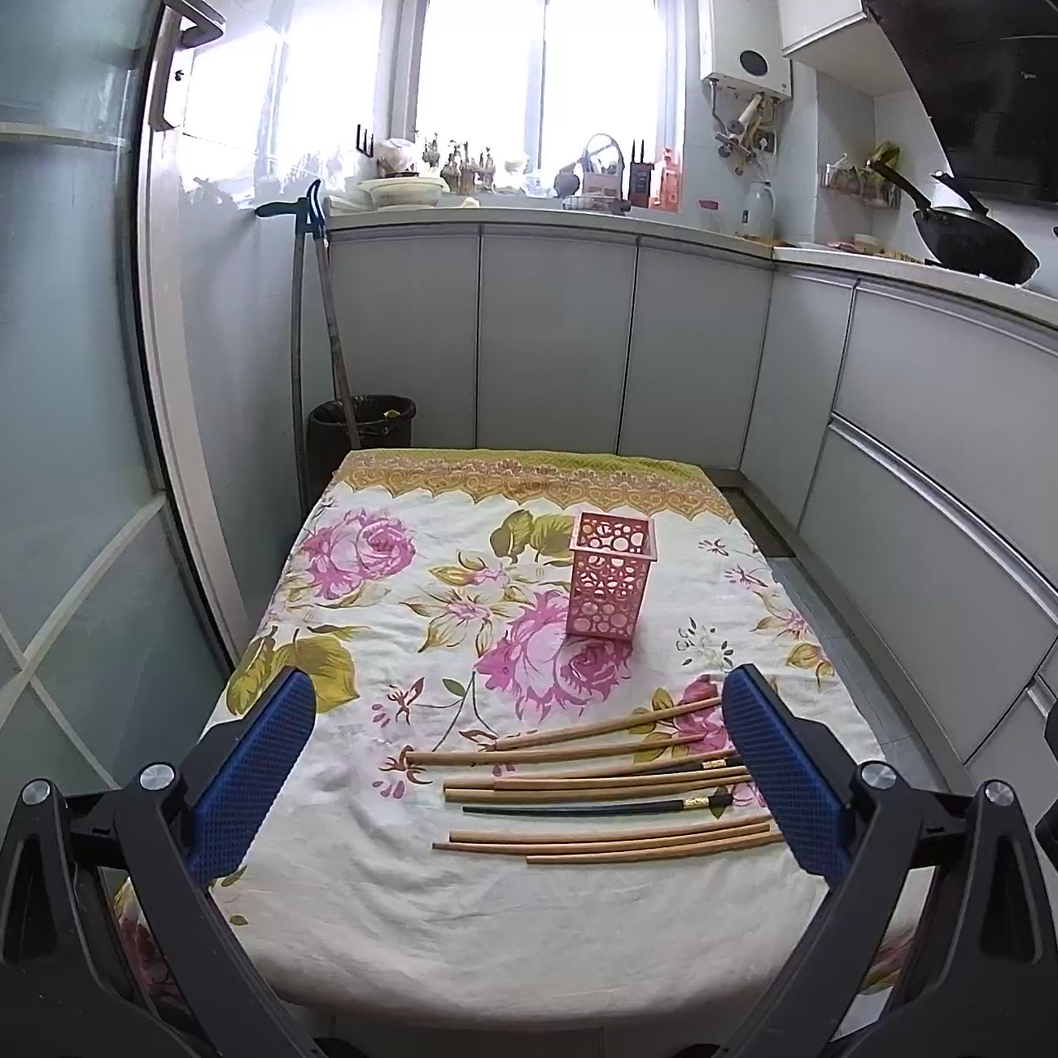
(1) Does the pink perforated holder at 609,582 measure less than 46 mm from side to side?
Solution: no
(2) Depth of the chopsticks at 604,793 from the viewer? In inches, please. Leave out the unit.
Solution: 12.9
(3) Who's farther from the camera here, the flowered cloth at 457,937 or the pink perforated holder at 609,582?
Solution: pink perforated holder
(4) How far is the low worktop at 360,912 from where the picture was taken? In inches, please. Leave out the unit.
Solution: 9.2
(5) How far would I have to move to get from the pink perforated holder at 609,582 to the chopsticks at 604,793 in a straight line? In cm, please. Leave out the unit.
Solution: 19.1
